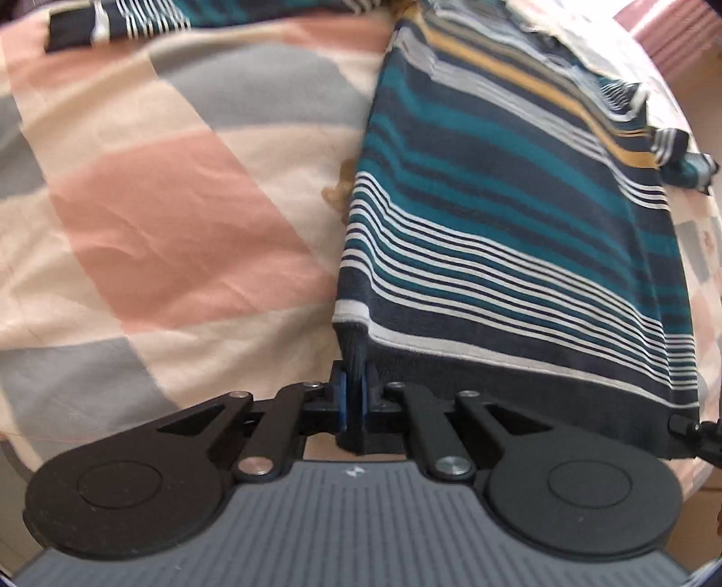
Question: Camera-to-surface at (x=237, y=124) range? [cm] Number only.
Answer: 17.3

Question: Could you work out the distance between the surface at (x=437, y=65) and the surface at (x=622, y=128)? [cm] Number only.
Answer: 32.4

Question: Point to the striped sweater, then give the depth in cm. (Use "skip" if it's out of view.)
Answer: (x=518, y=216), 20.5 cm

